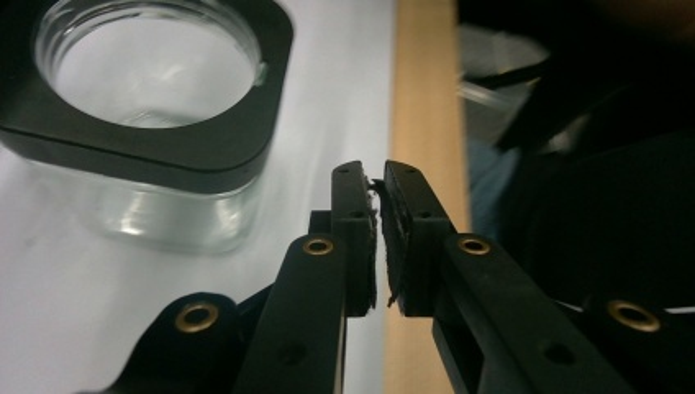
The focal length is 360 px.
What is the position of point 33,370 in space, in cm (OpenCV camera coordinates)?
(-11.1, 6.1, 12.6)

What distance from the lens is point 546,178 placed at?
0.31m

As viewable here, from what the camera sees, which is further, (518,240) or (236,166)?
(518,240)

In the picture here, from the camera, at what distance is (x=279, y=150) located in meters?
0.20

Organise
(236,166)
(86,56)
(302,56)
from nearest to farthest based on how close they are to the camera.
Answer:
1. (236,166)
2. (86,56)
3. (302,56)

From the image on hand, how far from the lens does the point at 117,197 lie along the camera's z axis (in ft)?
0.52

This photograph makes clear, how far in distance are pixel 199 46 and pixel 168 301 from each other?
0.14m

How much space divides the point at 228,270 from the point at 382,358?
82mm

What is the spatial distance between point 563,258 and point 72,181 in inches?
11.43

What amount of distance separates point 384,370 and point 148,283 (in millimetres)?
111

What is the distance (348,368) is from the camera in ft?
0.52

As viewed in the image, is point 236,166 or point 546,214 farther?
point 546,214

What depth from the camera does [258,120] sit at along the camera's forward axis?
102 mm

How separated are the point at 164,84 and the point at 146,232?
0.274 feet

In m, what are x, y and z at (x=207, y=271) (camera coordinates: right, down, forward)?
(-0.062, 0.033, 0.157)

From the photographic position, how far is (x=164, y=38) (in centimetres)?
20.3

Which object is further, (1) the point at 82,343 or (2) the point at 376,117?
(2) the point at 376,117

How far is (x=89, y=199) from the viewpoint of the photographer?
0.15 meters

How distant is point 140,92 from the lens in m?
0.18

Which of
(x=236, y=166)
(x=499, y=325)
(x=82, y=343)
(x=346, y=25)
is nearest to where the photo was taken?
(x=499, y=325)

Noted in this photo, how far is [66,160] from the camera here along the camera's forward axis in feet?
0.29

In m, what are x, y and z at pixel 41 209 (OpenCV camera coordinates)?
(-0.128, 0.005, 0.148)

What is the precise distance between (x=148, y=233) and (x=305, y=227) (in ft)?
0.23
